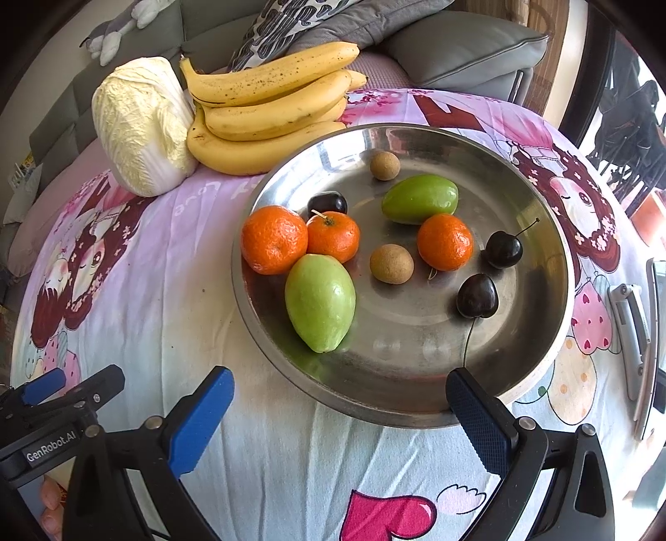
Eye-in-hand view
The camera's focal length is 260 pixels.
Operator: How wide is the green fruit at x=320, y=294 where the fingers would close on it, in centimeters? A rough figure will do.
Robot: 4
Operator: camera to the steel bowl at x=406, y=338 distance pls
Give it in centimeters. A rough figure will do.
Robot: 15
